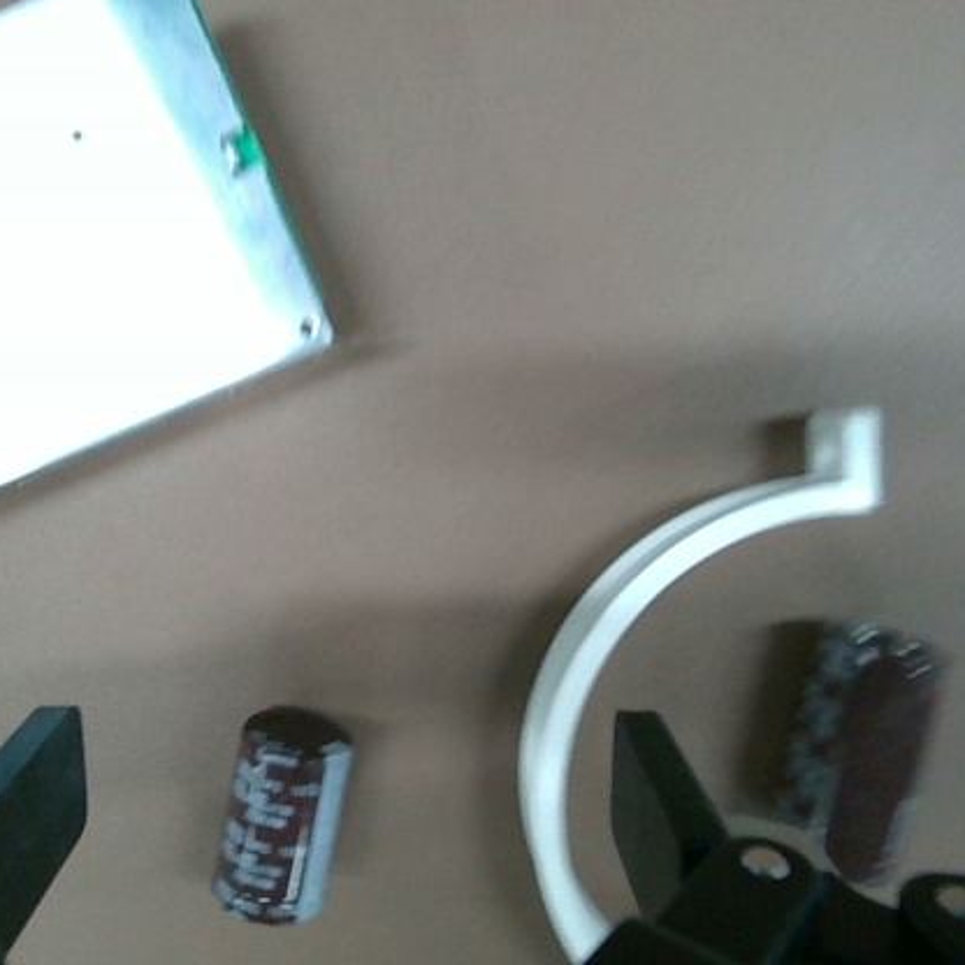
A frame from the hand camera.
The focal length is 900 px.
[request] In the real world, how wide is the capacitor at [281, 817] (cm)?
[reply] 2.9
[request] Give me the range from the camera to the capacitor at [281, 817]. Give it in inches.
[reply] 9.0
